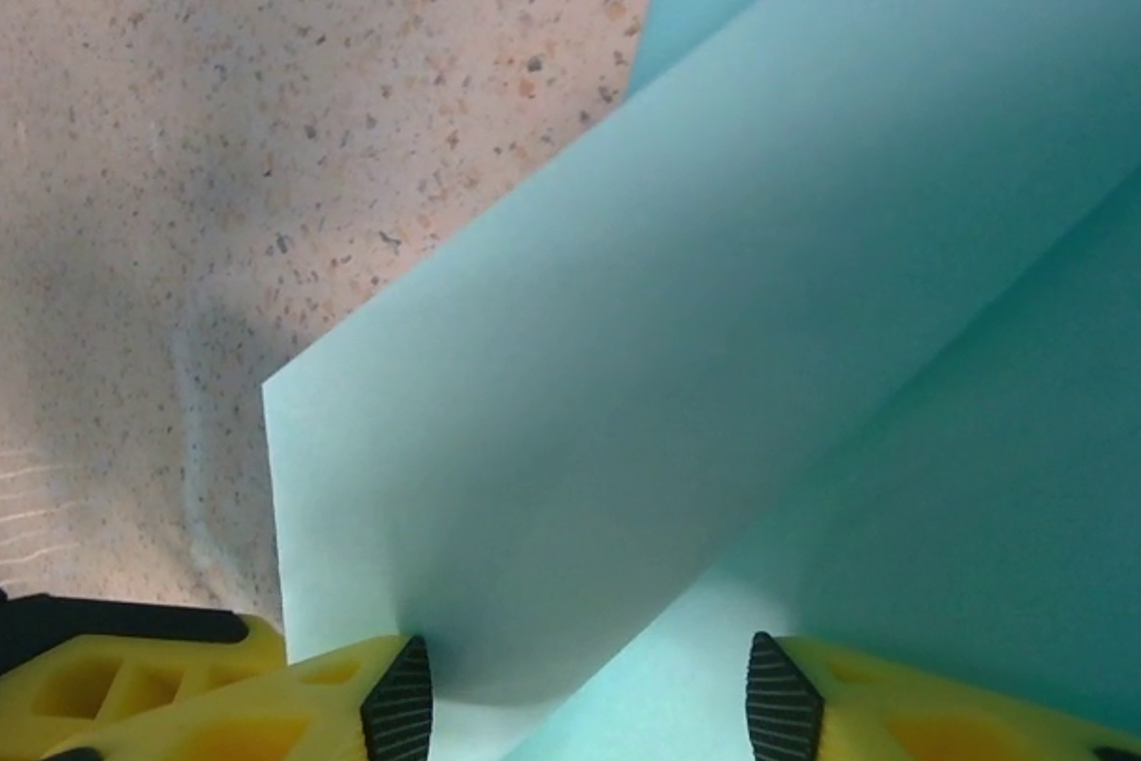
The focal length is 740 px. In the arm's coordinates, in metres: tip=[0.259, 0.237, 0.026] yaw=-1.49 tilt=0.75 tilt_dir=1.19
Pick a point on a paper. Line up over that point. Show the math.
Paper: at (727, 317)
Spot straight below the gripper: (589, 673)
Gap right in the image ≈ 0.020 m
Gap up in the image ≈ 0.045 m
Image right, in the arm's axes = (cos(yaw), sin(yaw)) = (cos(-1.49), sin(-1.49)) = (0.081, -0.997)
Image up, in the arm's axes = (-sin(yaw), cos(yaw)) = (0.997, 0.081)
Move = gap right × image right + gap up × image up = 0.020 × (0.081, -0.997) + 0.045 × (0.997, 0.081) = (0.046, -0.016) m
Target = tip + move = (0.259, 0.237) + (0.046, -0.016) = (0.305, 0.221) m
Length of the move = √(0.046² + (-0.016)²) = 0.049 m
Lined up already (within 0.02 m)? 0.049 ≥ 0.02, so no
